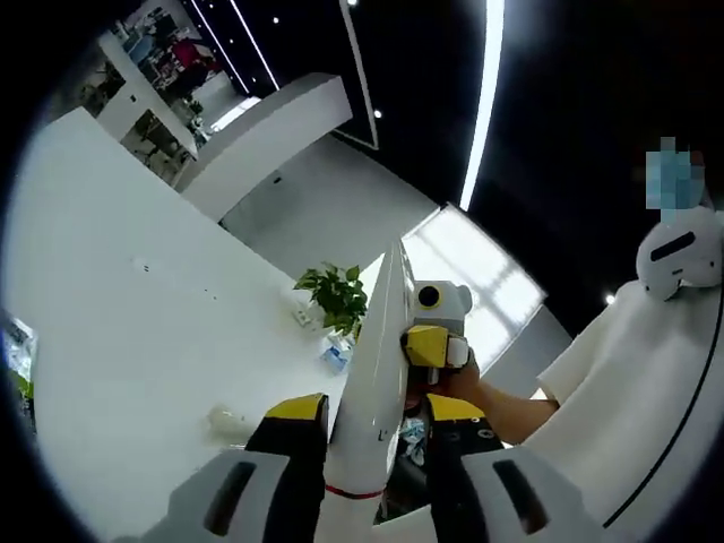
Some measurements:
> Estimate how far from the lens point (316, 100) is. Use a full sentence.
The depth of point (316, 100) is 203.5 centimeters.
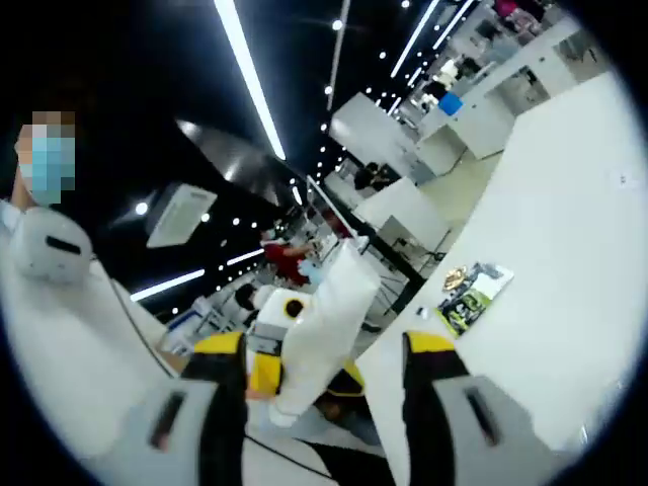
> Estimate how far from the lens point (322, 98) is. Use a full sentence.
The depth of point (322, 98) is 351.8 centimeters.
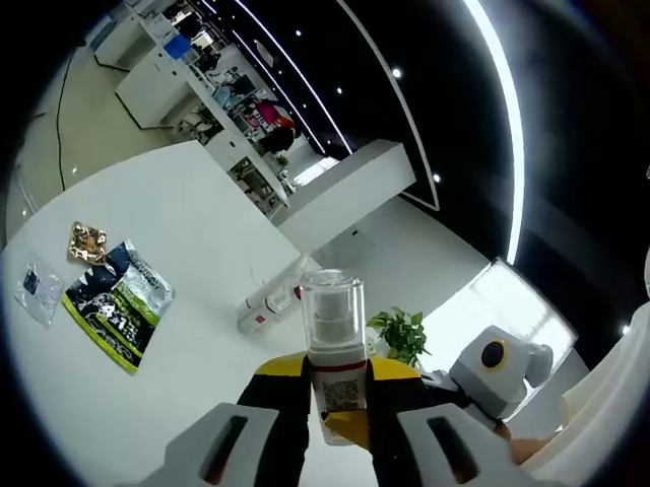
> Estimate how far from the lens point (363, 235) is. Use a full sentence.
The depth of point (363, 235) is 372.4 centimeters.
